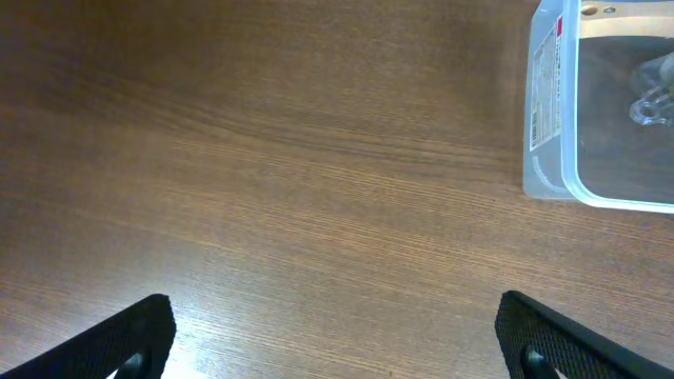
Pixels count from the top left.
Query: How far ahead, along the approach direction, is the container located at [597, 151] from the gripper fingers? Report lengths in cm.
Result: 19.3 centimetres.
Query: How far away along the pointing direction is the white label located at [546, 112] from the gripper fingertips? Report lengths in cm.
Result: 15.6 centimetres.
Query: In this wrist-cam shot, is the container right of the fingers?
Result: Yes.
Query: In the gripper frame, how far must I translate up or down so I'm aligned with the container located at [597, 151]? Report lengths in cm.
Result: Down 2.1 centimetres.
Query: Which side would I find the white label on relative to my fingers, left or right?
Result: Right.
